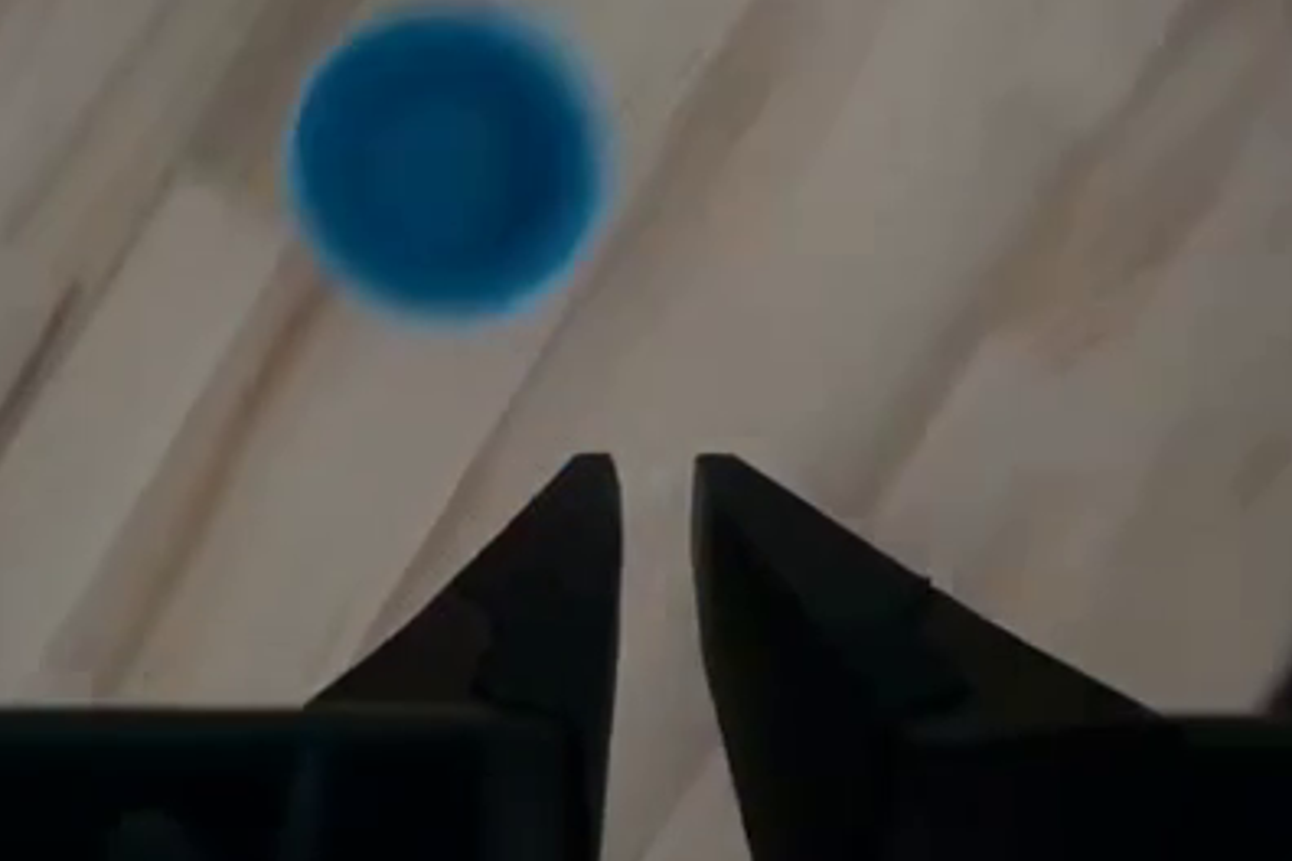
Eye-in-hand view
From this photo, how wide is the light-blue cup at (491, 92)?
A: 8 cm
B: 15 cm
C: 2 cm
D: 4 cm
A

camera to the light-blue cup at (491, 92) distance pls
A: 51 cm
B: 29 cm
B

